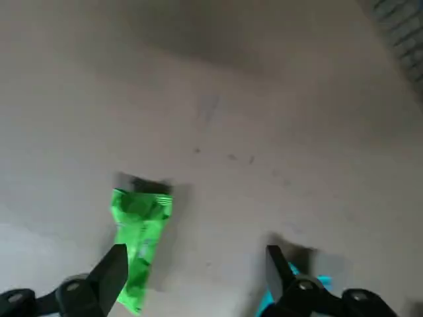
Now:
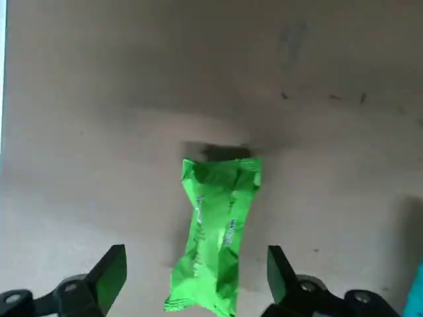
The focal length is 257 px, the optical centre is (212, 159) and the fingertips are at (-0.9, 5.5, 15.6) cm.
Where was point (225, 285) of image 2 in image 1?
[133, 287]
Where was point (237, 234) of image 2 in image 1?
[151, 248]
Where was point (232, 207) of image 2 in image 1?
[144, 231]
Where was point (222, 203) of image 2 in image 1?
[135, 229]
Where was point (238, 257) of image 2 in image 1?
[149, 265]
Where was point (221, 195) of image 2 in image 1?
[135, 222]
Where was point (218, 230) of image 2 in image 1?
[130, 248]
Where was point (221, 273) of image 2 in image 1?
[132, 278]
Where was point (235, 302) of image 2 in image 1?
[143, 299]
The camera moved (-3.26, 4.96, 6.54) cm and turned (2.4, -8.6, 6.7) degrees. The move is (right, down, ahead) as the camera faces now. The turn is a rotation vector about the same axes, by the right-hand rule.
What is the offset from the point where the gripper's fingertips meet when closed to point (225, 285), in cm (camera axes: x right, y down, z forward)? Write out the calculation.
Same point in image 1: (133, 287)
Lens distortion: small
Corrected for the turn = (133, 287) rotated by (-2.4, 8.6, -6.7) degrees = (188, 303)
Disparity in x = 188 - 225 = -37 px
Pixels from centre = 188 - 212 = -24 px
Depth = (focal length * move right - pixels from centre * move ahead) / disparity = (257 * (-3.26) - (-24) * 6.54) / (-37) = (-837.82 - (-156.96)) / (-37) = -680.86 / (-37) = 18.4 cm
Right of the camera = (x - centre x) * depth / focal length = (225 - 212) * 18.4 / 257 = 0.9 cm
Down from the camera = (y - centre y) * depth / focal length = (285 - 159) * 18.4 / 257 = 9.0 cm
From the fingertips = (right, down, depth) - fingertips = (0.9, 9.0, 18.4) - (-0.9, 5.5, 15.6) = (1.8, 3.5, 2.8) cm
Between the fingers? no
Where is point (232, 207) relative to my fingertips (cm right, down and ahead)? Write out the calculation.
Same point in image 1: (144, 231)
Lens distortion: small
Corrected for the turn = (144, 231) rotated by (-2.4, 8.6, -6.7) degrees = (193, 246)
Disparity in x = 193 - 232 = -39 px
Pixels from centre = 193 - 212 = -19 px
Depth = (focal length * move right - pixels from centre * move ahead) / disparity = (257 * (-3.26) - (-19) * 6.54) / (-39) = (-837.82 - (-124.26)) / (-39) = -713.56 / (-39) = 18.3 cm
Right of the camera = (x - centre x) * depth / focal length = (232 - 212) * 18.3 / 257 = 1.4 cm
Down from the camera = (y - centre y) * depth / focal length = (207 - 159) * 18.3 / 257 = 3.4 cm
From the fingertips = (right, down, depth) - fingertips = (1.4, 3.4, 18.3) - (-0.9, 5.5, 15.6) = (2.3, -2.1, 2.7) cm
Between the fingers? no
